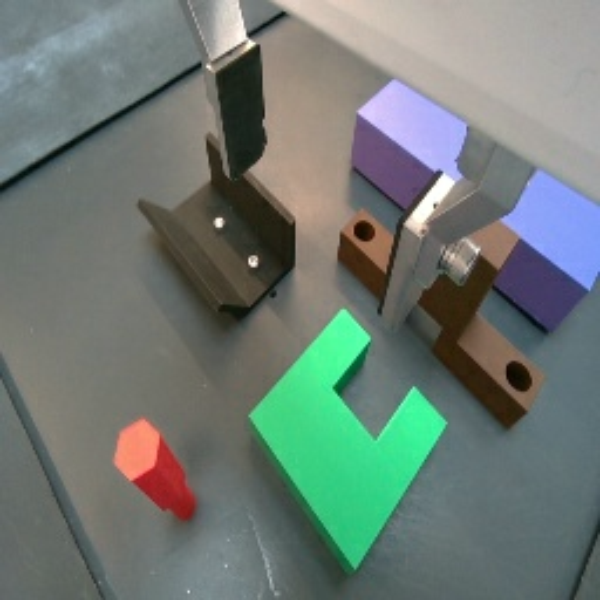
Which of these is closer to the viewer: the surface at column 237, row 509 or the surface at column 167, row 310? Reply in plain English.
Should be the surface at column 237, row 509.
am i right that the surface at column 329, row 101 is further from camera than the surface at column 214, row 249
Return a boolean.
true
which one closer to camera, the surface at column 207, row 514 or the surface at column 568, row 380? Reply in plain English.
Should be the surface at column 207, row 514.
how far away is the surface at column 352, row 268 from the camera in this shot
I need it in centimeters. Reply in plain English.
The surface at column 352, row 268 sits about 34.3 centimeters away.
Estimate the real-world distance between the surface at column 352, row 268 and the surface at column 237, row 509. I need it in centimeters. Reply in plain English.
Looks like 18.5 centimeters.
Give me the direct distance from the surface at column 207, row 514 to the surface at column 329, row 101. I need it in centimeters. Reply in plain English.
Somewhere around 37.8 centimeters.
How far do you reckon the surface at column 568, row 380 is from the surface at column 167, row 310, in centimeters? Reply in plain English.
I'd say 34.7 centimeters.
